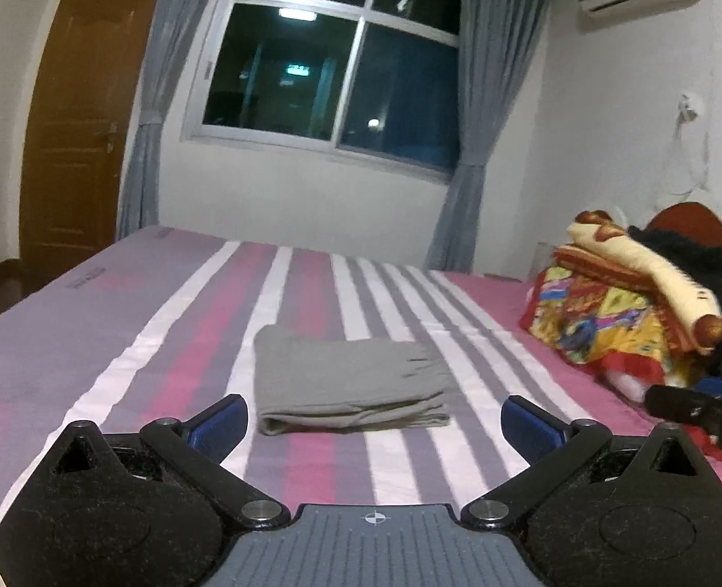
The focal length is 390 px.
the striped bed @ <179, 340> z distance from camera (metres)	0.67
point <488, 273> z distance from camera (metres)	2.54
the grey pants @ <344, 382> z distance from camera (metres)	0.59
point <532, 185> z distance from camera (metres)	2.27
point <494, 6> z distance from camera (metres)	1.92
point <345, 47> z distance from camera (metres)	2.05
point <310, 116> camera range (metres)	2.15
point <69, 128> distance to camera (metres)	1.77
